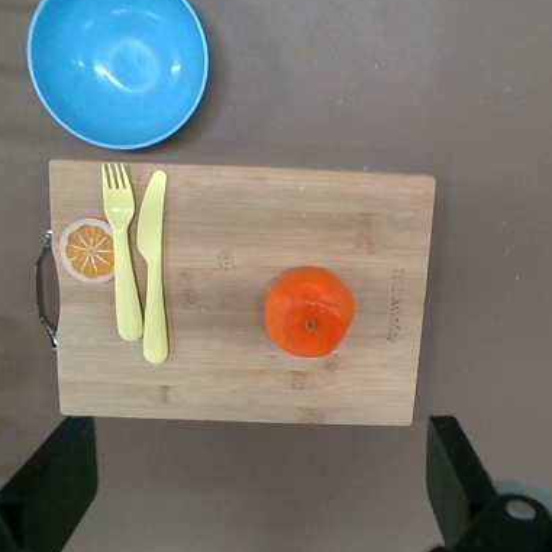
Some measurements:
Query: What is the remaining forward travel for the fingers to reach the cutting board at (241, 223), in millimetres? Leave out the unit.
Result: 325
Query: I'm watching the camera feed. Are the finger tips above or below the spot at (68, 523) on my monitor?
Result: above
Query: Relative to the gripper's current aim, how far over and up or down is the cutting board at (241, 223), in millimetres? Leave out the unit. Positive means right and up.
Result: (-40, 27)
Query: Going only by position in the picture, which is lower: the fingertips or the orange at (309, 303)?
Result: the fingertips
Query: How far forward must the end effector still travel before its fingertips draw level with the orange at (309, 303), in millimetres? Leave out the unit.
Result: 277
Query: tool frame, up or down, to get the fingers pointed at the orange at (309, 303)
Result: down
